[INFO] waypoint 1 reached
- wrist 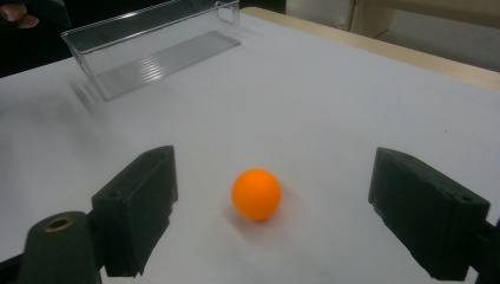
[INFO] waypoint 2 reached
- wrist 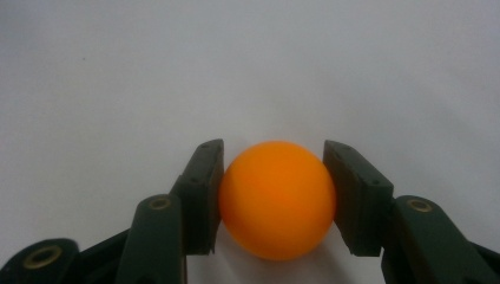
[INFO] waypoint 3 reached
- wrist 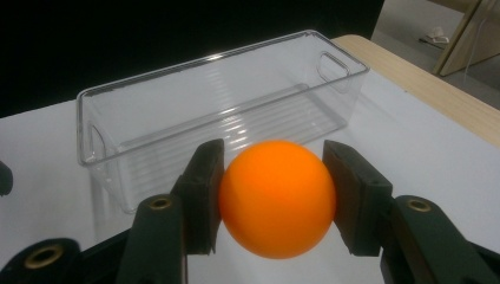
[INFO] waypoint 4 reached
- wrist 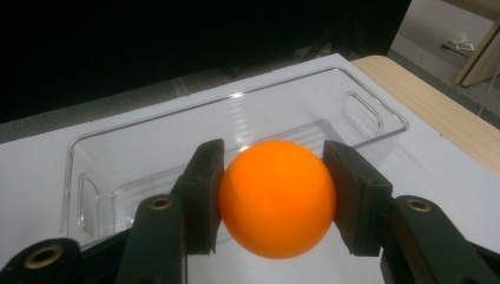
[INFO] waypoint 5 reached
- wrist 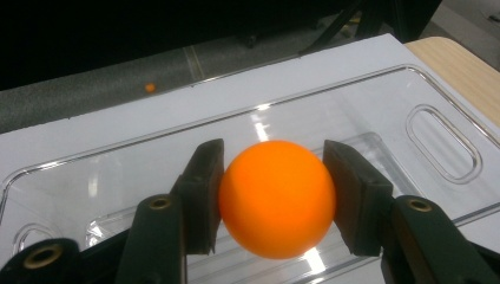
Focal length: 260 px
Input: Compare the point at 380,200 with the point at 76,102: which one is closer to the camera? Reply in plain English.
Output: The point at 380,200 is in front.
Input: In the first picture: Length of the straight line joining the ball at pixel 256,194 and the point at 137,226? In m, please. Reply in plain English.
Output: 0.132 m or so.
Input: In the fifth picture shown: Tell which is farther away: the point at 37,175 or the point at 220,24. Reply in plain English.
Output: The point at 220,24 is the farther one.
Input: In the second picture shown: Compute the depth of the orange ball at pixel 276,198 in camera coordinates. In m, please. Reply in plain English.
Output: It's roughly 0.069 m from the lens.
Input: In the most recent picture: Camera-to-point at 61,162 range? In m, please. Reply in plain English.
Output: It's about 0.140 m away.
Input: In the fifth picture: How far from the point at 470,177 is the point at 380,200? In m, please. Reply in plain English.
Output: It's about 0.133 m.
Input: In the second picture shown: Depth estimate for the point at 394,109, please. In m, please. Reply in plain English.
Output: Depth: 0.134 m.
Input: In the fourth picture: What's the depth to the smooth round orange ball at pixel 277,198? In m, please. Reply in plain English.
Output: Depth: 0.066 m.
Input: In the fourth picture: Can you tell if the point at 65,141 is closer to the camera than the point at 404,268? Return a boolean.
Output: false
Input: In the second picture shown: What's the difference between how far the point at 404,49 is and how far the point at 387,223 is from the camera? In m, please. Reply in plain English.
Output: By about 0.082 m.
